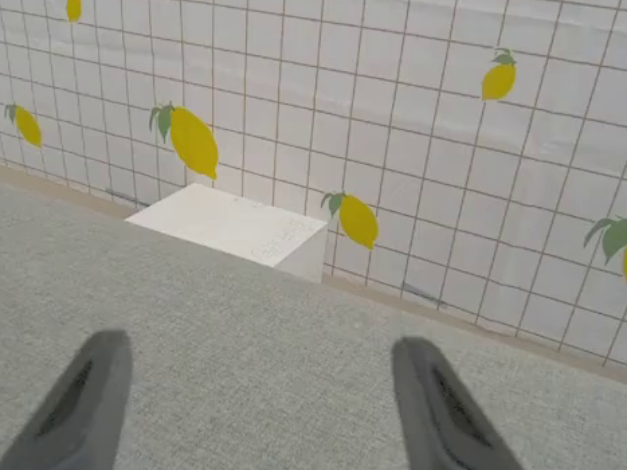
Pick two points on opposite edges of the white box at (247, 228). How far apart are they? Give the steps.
Real size ≈ 23.5 cm
Edges: (159, 200), (324, 253)
Apparent size = sqrt((324 - 159)^2 + (253 - 200)^2) = 173 px
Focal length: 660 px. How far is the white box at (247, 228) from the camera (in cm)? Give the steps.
Distance from the camera = focal length * real size / apparent size = 660 * 23.5 / 173 = 89.7 cm
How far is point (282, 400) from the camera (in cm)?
23.7
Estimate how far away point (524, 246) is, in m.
0.739
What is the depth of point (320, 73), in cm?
78.0
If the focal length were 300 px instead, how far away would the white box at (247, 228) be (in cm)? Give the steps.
Distance from the camera = focal length * real size / apparent size = 300 * 23.5 / 173 = 40.8 cm
